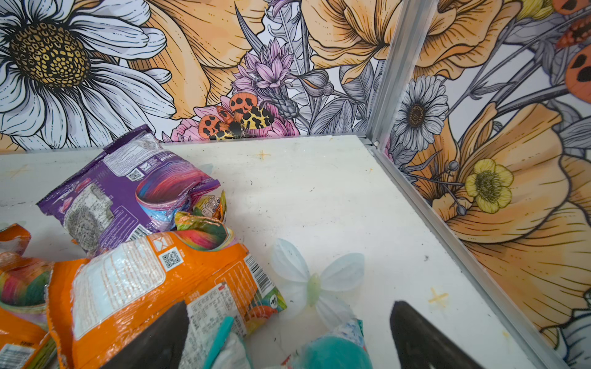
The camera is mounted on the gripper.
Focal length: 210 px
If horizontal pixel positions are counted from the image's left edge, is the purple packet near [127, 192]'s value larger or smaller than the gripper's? Smaller.
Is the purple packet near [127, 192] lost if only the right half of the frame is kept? Yes.
